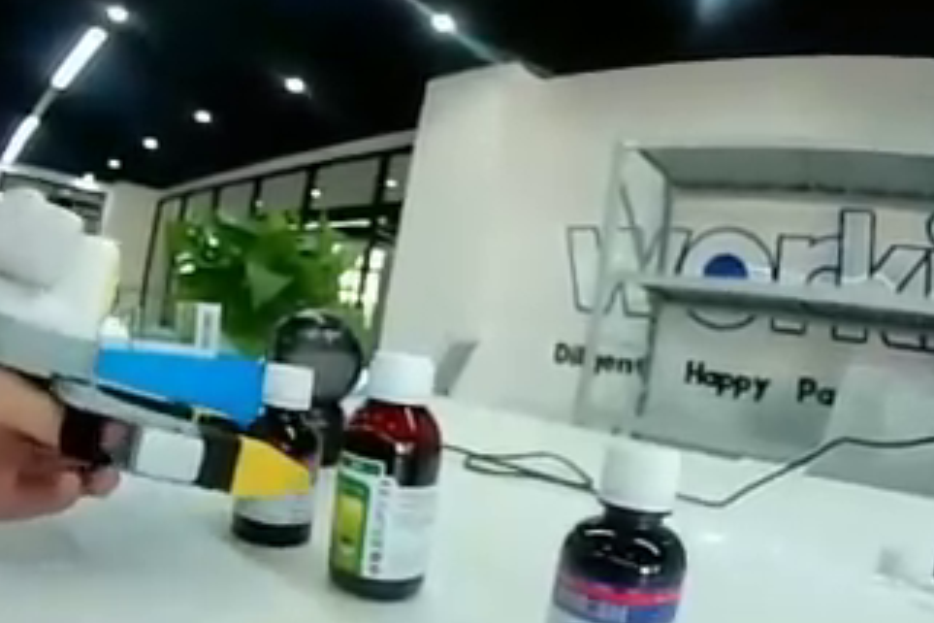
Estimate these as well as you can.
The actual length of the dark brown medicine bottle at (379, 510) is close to 0.116 m.
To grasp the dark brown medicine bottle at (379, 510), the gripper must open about 0.044 m.
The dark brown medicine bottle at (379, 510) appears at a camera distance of 0.268 m.
